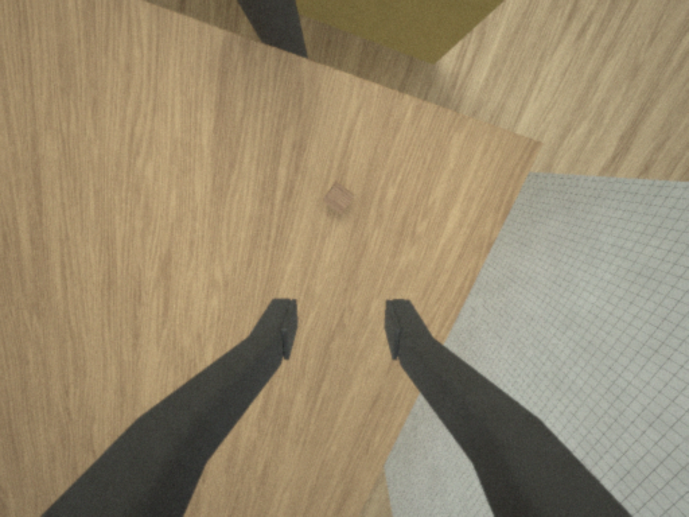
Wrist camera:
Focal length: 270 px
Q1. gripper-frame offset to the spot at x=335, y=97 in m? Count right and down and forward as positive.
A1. [-0.01, -0.14, 0.32]

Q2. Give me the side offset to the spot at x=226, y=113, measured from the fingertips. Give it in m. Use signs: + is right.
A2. -0.16

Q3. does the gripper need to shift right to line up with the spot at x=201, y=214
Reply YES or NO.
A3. NO

